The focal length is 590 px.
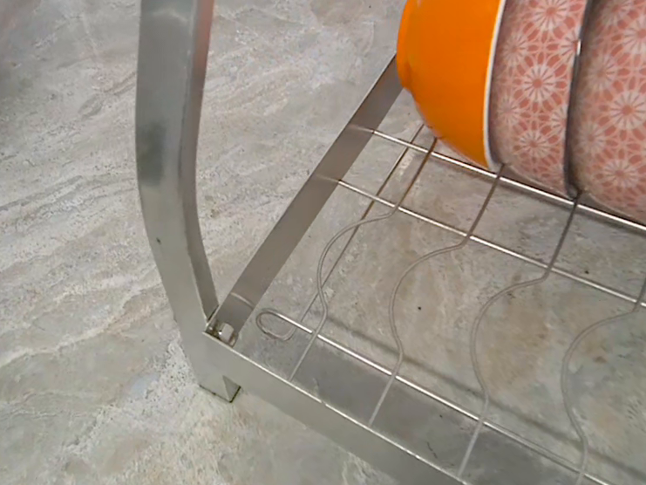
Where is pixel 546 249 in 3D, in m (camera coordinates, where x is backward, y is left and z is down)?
(-0.344, -0.119, 0.005)

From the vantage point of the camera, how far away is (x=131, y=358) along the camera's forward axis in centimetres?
30.4

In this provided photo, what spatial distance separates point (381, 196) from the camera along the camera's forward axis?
37.2 centimetres

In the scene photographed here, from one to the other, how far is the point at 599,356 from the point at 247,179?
0.221m

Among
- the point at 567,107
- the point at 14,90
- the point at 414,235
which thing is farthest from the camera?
the point at 14,90

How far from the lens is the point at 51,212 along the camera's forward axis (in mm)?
370

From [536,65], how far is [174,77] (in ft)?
0.523

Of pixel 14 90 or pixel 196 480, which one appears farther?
pixel 14 90

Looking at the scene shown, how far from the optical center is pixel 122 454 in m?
0.271

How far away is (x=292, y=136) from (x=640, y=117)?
0.702 feet

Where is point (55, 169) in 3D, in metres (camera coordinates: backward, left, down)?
(-0.394, 0.189, -0.047)

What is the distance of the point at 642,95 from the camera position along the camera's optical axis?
25.0 centimetres

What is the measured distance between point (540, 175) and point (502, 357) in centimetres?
8.4

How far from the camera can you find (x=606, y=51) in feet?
0.851

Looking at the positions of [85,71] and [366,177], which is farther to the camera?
[85,71]

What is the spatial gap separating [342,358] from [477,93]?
133 mm

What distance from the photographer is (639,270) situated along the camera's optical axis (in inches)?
13.17

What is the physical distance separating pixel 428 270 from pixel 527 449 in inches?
4.02

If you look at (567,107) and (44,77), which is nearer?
(567,107)

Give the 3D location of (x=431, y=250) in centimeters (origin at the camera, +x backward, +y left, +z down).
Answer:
(-34.6, -5.8, 0.6)

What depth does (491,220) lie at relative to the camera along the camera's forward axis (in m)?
0.358

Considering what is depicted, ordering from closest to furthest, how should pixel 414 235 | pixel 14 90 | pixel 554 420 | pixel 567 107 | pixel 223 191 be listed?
pixel 567 107
pixel 554 420
pixel 414 235
pixel 223 191
pixel 14 90

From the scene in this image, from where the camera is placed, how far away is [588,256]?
0.340m
